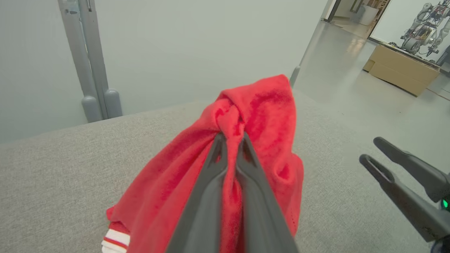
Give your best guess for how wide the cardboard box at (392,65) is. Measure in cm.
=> 32.5 centimetres.
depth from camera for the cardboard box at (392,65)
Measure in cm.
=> 209.2 centimetres.
